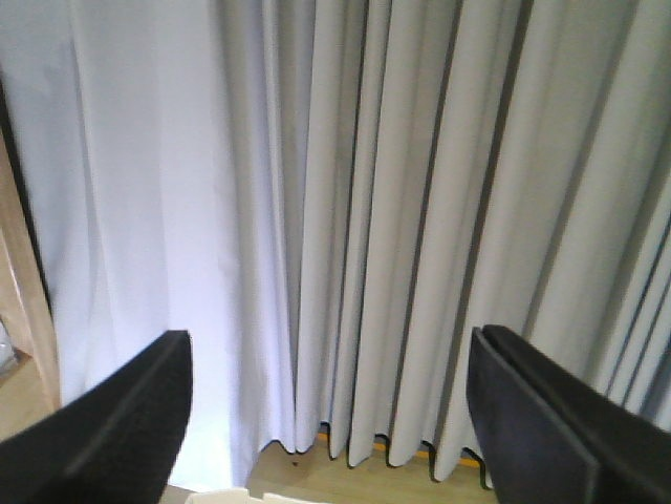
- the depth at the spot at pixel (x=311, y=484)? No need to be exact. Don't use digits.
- Fifty-two inches.
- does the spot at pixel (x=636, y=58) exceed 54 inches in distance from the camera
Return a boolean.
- False
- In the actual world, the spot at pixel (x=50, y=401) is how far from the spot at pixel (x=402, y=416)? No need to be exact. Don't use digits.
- Thirty-two inches.
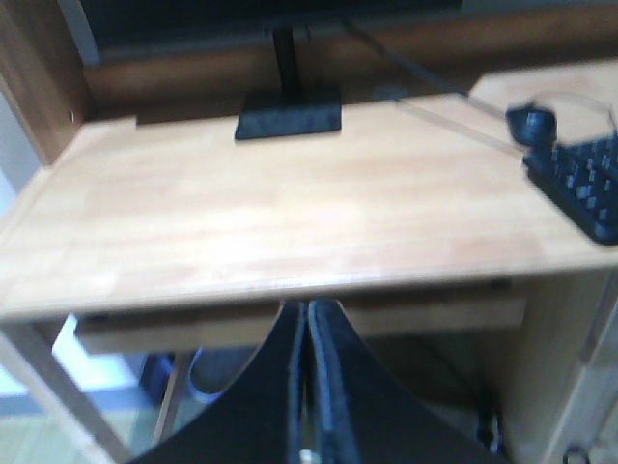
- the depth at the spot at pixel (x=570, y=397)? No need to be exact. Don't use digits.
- Twenty-seven inches.
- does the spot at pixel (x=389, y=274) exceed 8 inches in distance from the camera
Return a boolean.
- True
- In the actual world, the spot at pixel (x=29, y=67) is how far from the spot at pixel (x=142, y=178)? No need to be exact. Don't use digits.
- Ten inches.
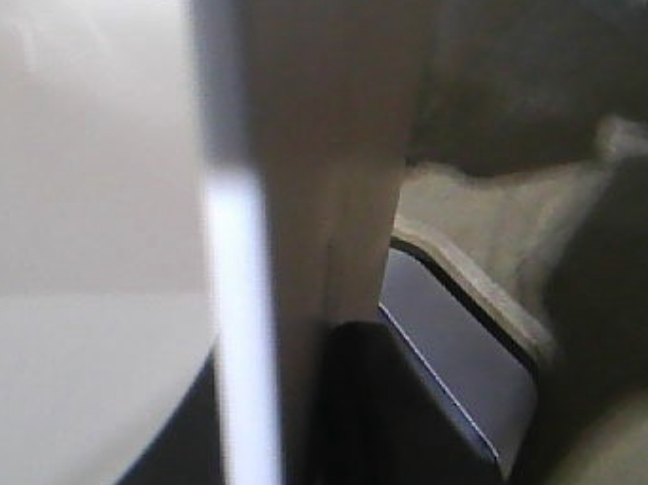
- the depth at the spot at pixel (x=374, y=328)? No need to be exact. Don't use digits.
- Five inches.
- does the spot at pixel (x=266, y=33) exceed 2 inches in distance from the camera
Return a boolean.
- True
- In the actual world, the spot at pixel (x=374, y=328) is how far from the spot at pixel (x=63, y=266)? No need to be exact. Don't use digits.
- Eight inches.
